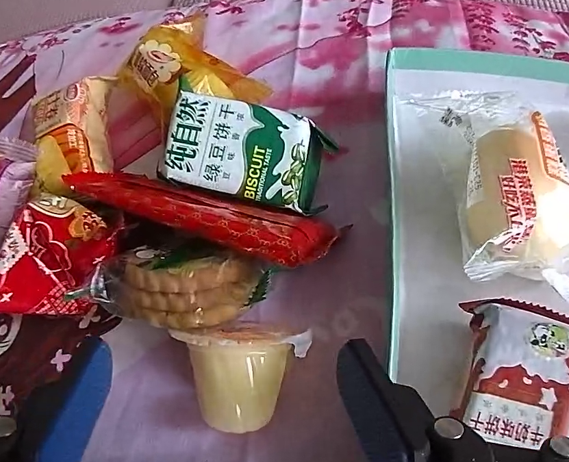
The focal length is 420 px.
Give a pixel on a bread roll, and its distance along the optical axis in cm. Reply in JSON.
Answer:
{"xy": [518, 195], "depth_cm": 12.4}

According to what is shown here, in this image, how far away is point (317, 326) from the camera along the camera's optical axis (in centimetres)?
16.6

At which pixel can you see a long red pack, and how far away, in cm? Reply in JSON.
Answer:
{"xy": [213, 215], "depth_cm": 15.1}

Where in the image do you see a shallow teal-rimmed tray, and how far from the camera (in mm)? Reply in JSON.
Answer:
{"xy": [552, 74], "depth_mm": 196}

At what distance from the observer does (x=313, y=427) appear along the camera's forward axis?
14.5 cm

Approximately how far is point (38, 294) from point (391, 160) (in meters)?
0.157

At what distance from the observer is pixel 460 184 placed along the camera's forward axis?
0.465ft

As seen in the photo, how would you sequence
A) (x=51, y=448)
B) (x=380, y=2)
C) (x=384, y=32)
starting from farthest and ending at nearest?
(x=380, y=2) → (x=384, y=32) → (x=51, y=448)

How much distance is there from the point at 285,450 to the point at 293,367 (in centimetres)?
3.3

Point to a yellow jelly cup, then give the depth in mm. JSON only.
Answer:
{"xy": [244, 380], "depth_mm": 128}

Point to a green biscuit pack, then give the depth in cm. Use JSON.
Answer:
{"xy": [248, 154], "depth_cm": 17.7}

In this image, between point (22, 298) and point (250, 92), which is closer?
point (22, 298)

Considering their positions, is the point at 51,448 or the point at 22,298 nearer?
the point at 51,448

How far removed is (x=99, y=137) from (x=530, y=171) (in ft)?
0.708

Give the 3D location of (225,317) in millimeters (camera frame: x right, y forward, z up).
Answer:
(-20, 145, -30)

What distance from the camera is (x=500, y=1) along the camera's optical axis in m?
0.297

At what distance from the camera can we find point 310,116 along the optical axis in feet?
0.757

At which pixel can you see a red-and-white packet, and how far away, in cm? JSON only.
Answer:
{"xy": [522, 380], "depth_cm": 11.7}

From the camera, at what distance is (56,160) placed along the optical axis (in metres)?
0.197

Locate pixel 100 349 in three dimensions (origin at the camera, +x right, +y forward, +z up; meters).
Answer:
(-0.047, 0.099, -0.031)

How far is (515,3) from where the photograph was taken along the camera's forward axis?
0.294m

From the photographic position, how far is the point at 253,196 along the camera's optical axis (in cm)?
17.8

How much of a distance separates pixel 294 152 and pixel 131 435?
0.137 meters
